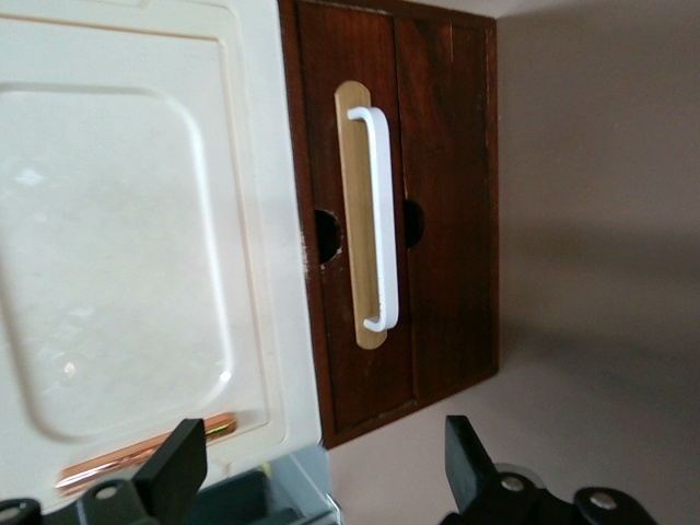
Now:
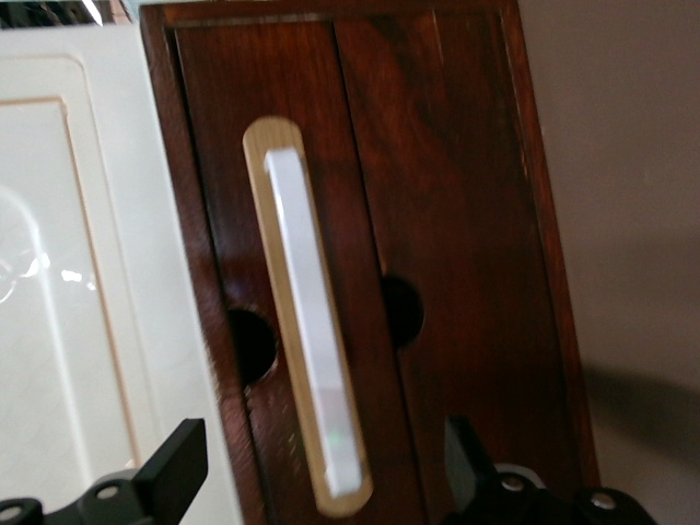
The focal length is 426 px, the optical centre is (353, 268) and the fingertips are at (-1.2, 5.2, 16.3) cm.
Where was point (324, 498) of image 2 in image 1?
[360, 337]
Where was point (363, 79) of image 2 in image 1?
[407, 63]
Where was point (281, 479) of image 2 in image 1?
[337, 326]
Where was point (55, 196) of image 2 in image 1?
[211, 113]
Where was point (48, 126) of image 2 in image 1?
[209, 59]
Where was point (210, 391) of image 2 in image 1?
[301, 265]
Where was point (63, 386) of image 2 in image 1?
[209, 253]
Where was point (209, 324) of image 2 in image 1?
[305, 218]
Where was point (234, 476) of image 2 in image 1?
[311, 321]
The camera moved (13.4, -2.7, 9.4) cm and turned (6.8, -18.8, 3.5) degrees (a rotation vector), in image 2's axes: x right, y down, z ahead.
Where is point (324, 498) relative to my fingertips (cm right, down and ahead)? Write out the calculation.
In image 1: (360, 337)
Lens distortion: small
With the camera's turn undone = (360, 337) rotated by (-6.8, 18.8, -3.5) degrees = (515, 392)
Shift in x = 515 − 324 = 191 px
Pixels from centre = 515 − 353 = 162 px
Depth = (focal length × move right − pixels from centre × move ahead) ÷ shift = (426 × 13.4 − 162 × 9.4) ÷ 191 = (5708.4 − 1522.8) ÷ 191 = 4185.6 ÷ 191 = 21.9 cm
Right of the camera = (x − centre x) × depth ÷ focal length = (324 − 353) × 21.9 ÷ 426 = -1.5 cm
Down from the camera = (y − centre y) × depth ÷ focal length = (498 − 268) × 21.9 ÷ 426 = 11.8 cm
From the fingertips = (right, down, depth) − fingertips = (-1.5, 11.8, 21.9) − (-1.2, 5.2, 16.3) = (-0.3, 6.6, 5.6) cm
Would closing now pinch that exact spot? no
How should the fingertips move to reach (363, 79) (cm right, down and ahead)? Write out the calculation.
In image 1: (407, 63)
Lens distortion: small
With the camera's turn undone = (407, 63) rotated by (-6.8, 18.8, -3.5) degrees = (542, 99)
Shift in x = 542 − 363 = 179 px
Pixels from centre = 542 − 353 = 189 px
Depth = (focal length × move right − pixels from centre × move ahead) ÷ shift = (426 × 13.4 − 189 × 9.4) ÷ 179 = (5708.4 − 1776.6) ÷ 179 = 3931.8 ÷ 179 = 22.0 cm
Right of the camera = (x − centre x) × depth ÷ focal length = (363 − 353) × 22.0 ÷ 426 = 0.5 cm
Down from the camera = (y − centre y) × depth ÷ focal length = (79 − 268) × 22.0 ÷ 426 = -9.8 cm
From the fingertips = (right, down, depth) − fingertips = (0.5, -9.8, 22.0) − (-1.2, 5.2, 16.3) = (1.7, -15.0, 5.7) cm
Would closing now pinch that exact spot? no
